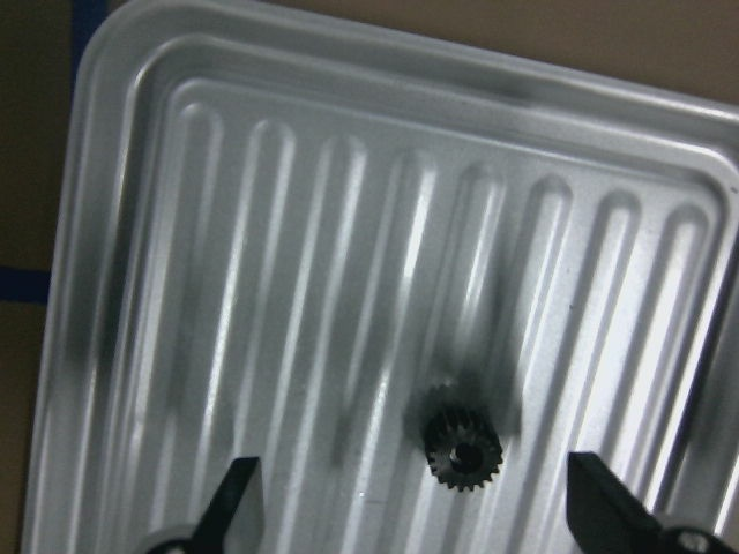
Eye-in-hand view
* **depth reading for the spot at (122, 64):** 5.5 inches
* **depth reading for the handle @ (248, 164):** not found
* **estimated 3D distance, the spot at (162, 122) to the spot at (228, 79):** 0.9 inches
* **pixel of the ribbed tray:** (105, 231)
